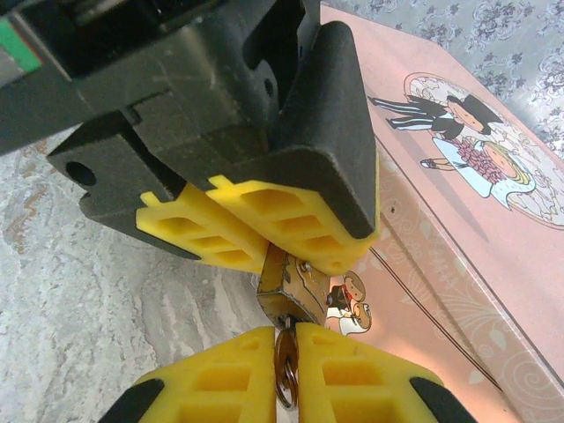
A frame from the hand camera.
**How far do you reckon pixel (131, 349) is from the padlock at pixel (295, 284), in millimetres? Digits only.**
82

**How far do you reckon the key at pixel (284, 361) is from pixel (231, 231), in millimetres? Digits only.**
34

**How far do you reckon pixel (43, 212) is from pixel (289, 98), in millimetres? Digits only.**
138

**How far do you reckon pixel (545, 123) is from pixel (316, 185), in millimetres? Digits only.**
504

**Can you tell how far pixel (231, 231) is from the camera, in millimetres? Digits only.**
76

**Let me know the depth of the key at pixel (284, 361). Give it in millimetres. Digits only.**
82

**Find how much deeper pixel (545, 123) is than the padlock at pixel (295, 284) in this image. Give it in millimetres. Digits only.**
342

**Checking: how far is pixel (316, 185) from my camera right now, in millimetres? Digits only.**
57

